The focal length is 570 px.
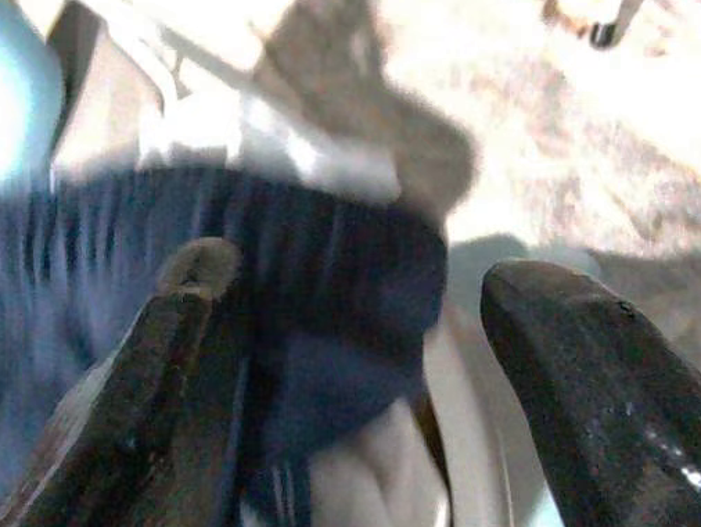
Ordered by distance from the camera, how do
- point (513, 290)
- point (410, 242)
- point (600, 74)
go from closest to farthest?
point (513, 290) → point (410, 242) → point (600, 74)

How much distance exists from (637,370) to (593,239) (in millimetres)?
714

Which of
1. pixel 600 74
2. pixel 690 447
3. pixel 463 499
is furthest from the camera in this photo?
pixel 600 74

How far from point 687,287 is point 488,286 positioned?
677 mm

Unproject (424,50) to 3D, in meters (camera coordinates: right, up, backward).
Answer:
(0.116, 0.337, -0.876)

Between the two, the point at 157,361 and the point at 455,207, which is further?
the point at 455,207

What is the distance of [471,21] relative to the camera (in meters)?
0.840

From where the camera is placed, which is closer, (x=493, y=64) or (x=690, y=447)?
(x=690, y=447)

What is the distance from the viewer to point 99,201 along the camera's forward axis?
0.424 feet

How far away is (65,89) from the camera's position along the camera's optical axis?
0.663 m

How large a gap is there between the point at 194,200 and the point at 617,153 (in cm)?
71.3

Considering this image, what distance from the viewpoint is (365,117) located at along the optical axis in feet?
3.018

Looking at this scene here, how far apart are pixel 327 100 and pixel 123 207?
0.880 meters

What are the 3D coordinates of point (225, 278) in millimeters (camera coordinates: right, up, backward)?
(-19, -2, -86)

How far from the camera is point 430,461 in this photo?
0.578 feet

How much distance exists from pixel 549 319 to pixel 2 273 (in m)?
0.137

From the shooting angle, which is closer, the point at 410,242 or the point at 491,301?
the point at 491,301

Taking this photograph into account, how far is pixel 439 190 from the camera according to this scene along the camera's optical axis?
83.6 cm

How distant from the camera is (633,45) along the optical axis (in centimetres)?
71.8

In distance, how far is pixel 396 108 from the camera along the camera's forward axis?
2.923ft

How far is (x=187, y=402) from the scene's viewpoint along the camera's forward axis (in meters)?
0.063

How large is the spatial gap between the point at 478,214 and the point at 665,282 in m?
0.250

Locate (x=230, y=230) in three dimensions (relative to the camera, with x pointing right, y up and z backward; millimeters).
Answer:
(-25, 7, -116)
